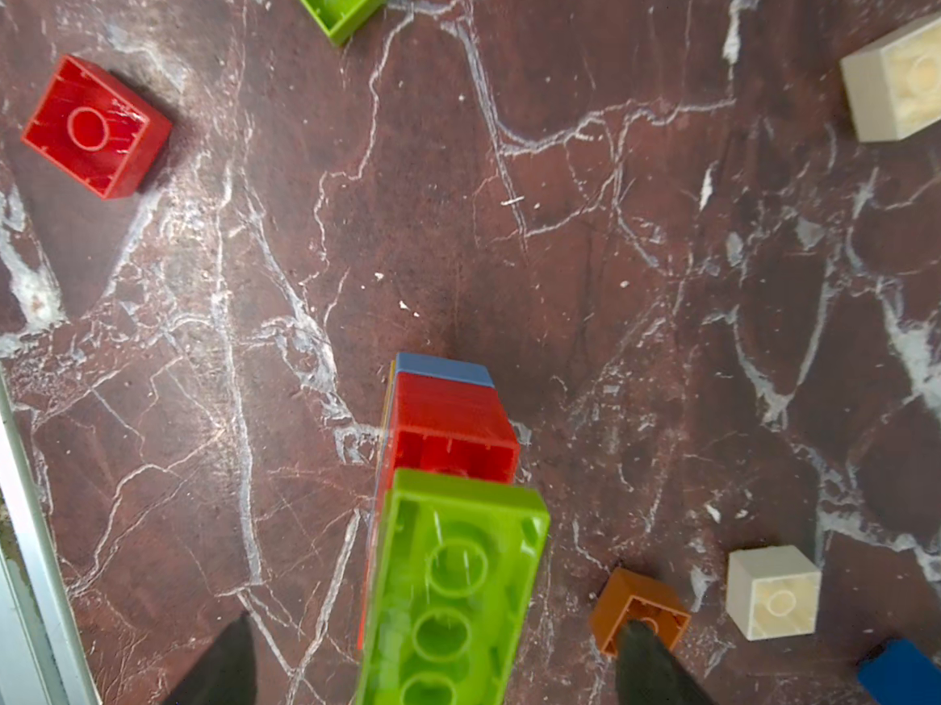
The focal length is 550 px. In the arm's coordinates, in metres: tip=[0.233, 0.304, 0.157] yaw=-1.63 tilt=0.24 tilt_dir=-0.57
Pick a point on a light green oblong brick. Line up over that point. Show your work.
Light green oblong brick: pixel (447, 615)
Going straight down, the gripper lands at: (426, 574)
Gap right in the image ≈ 0.005 m
Gap up in the image ≈ -0.010 m
Image right, in the arm's axes = (cos(yaw), sin(yaw)) = (cos(-1.63), sin(-1.63)) = (-0.059, -0.998)
Image up, in the arm's axes = (-sin(yaw), cos(yaw)) = (0.998, -0.059)
Move = gap right × image right + gap up × image up = 0.005 × (-0.059, -0.998) + (-0.010) × (0.998, -0.059) = (-0.010, -0.004) m
Target = tip + move = (0.233, 0.304) + (-0.010, -0.004) = (0.223, 0.300) m
Length of the move = √((-0.010)² + (-0.004)²) = 0.011 m
Already lined up (within 0.02 m)? 0.011 < 0.02, so yes
